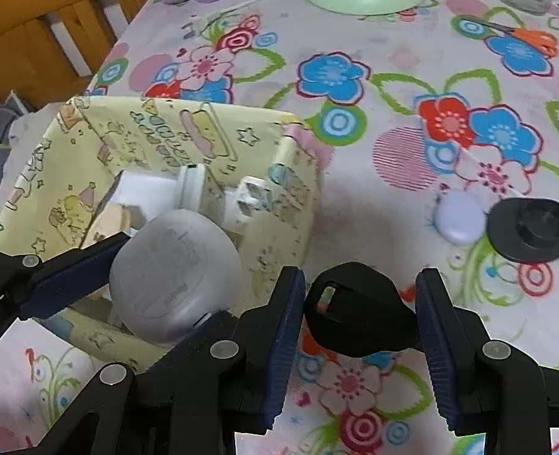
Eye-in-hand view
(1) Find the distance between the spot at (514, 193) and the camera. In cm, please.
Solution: Around 25.1 centimetres.
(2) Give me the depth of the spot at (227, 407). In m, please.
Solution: Maybe 0.073 metres.
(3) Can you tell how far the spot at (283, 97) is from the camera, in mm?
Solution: That's 340 millimetres.
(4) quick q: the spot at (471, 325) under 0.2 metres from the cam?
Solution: Yes.
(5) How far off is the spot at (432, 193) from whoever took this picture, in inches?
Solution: About 10.5 inches from the camera.
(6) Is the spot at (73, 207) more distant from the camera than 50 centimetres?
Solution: No.
